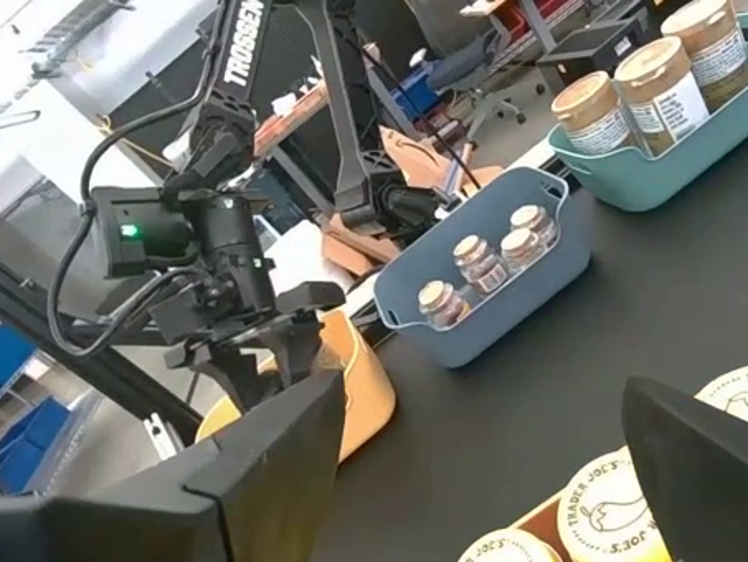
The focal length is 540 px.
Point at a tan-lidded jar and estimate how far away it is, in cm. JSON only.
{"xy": [661, 96], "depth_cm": 45.6}
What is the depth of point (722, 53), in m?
0.470
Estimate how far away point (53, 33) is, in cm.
398.8
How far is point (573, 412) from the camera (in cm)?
38.6
